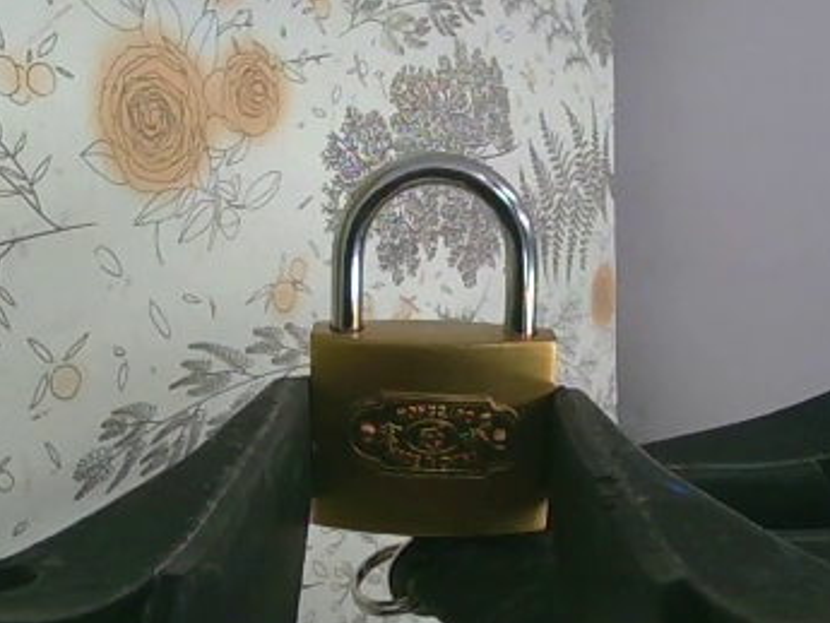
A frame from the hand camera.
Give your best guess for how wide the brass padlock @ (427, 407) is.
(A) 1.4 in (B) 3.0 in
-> A
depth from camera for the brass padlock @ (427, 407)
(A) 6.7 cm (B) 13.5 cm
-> B
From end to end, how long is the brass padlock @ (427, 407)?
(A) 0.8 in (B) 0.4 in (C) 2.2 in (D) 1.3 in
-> C
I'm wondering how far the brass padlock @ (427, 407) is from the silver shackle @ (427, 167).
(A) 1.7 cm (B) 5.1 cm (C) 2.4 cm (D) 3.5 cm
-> D
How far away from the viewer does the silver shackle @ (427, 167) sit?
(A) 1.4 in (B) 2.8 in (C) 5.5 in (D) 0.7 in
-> C
